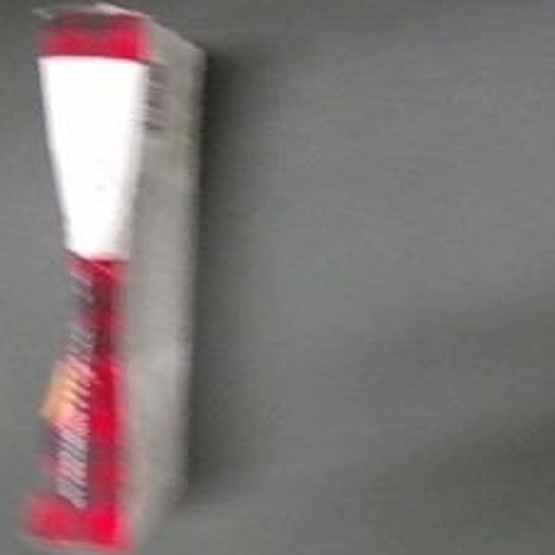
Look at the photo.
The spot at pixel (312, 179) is 0.0 cm above the table.
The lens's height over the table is 45.4 cm.
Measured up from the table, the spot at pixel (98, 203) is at 10.1 cm.
